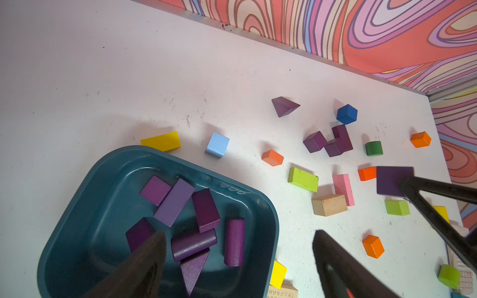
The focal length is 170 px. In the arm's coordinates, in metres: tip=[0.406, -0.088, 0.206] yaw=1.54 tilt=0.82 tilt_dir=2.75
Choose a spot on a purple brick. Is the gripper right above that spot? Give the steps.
Purple brick: pixel (169, 209)
Where the gripper would land: (201, 215)
Error right in the picture ~ -0.043 m
Error up in the picture ~ 0.008 m
Picture right, in the arm's axes = (cos(yaw), sin(yaw)) = (cos(1.54), sin(1.54)) = (0.031, 1.000)
Picture up, in the arm's axes = (-sin(yaw), cos(yaw)) = (-1.000, 0.031)
Move = error right * picture right + error up * picture up = -0.043 * (0.031, 1.000) + 0.008 * (-1.000, 0.031) = (-0.009, -0.043) m
New position = tip + move = (0.406, -0.088) + (-0.009, -0.043) = (0.397, -0.131) m
Distance to move = sqrt((-0.009)**2 + (-0.043)**2) = 0.044 m
Lined up (within 0.02 m)? 0.044 >= 0.02, so no
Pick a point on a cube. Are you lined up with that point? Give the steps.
Cube: pixel (217, 145)
Where the gripper would land: (201, 215)
Error right in the picture ~ 0.021 m
Error up in the picture ~ 0.099 m
Picture right, in the arm's axes = (cos(yaw), sin(yaw)) = (cos(1.54), sin(1.54)) = (0.031, 1.000)
Picture up, in the arm's axes = (-sin(yaw), cos(yaw)) = (-1.000, 0.031)
Move = error right * picture right + error up * picture up = 0.021 * (0.031, 1.000) + 0.099 * (-1.000, 0.031) = (-0.098, 0.024) m
New position = tip + move = (0.406, -0.088) + (-0.098, 0.024) = (0.308, -0.064) m
Distance to move = sqrt((-0.098)**2 + 0.024**2) = 0.101 m
Lined up (within 0.02 m)? 0.101 >= 0.02, so no
